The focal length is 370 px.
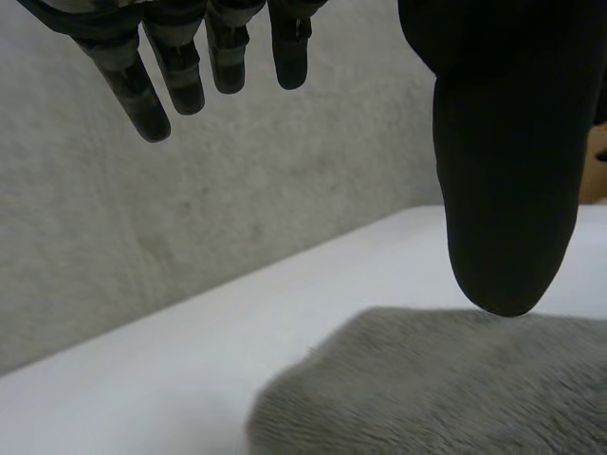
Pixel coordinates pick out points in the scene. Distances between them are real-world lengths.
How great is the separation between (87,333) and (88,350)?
0.132 feet

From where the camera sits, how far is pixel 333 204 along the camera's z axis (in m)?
0.80

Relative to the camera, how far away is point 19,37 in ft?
1.58

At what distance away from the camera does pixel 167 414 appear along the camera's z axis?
0.34 meters

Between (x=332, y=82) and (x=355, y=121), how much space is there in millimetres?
97

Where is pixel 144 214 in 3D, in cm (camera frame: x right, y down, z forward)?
(-25.1, -2.5, 58.3)

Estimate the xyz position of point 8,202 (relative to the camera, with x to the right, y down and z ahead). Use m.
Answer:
(-0.389, -0.037, 0.484)

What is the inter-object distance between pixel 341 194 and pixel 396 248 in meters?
0.22

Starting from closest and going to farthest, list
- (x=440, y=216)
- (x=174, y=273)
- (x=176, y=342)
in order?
(x=176, y=342), (x=174, y=273), (x=440, y=216)

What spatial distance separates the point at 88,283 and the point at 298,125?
0.46m

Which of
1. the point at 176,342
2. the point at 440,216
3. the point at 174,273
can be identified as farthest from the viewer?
the point at 440,216

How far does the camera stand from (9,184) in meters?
0.48

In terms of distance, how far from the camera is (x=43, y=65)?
49.9 cm

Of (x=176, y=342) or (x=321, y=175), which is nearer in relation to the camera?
(x=176, y=342)

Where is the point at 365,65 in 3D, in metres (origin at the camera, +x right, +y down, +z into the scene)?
(0.137, -0.371, 0.833)

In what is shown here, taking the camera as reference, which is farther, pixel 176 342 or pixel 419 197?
pixel 419 197

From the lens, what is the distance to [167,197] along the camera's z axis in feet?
1.97

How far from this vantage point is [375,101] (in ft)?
2.80

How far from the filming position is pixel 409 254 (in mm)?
602

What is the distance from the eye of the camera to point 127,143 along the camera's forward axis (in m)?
0.56

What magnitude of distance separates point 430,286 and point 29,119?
573mm

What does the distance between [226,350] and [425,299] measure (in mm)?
245

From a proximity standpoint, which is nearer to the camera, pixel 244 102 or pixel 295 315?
pixel 295 315
